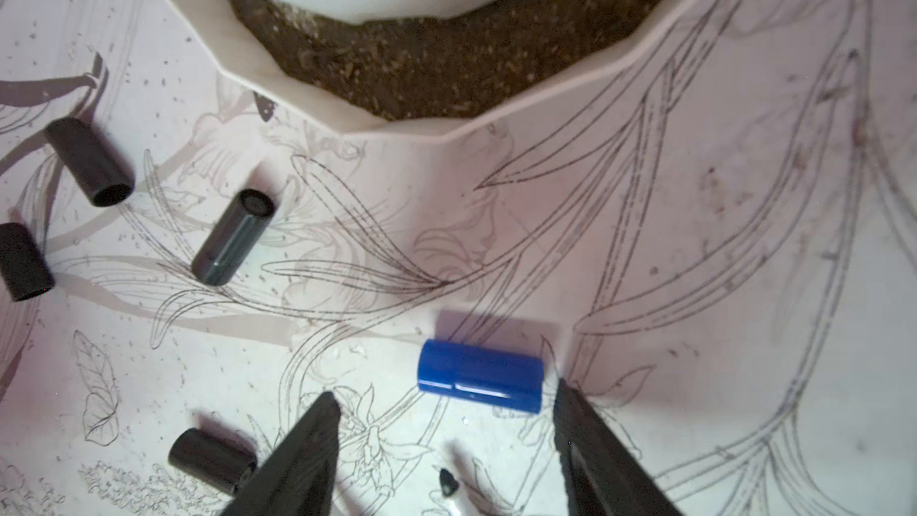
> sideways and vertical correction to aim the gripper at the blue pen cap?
1.1 centimetres to the right, 0.3 centimetres up
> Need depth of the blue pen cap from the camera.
9.9 centimetres
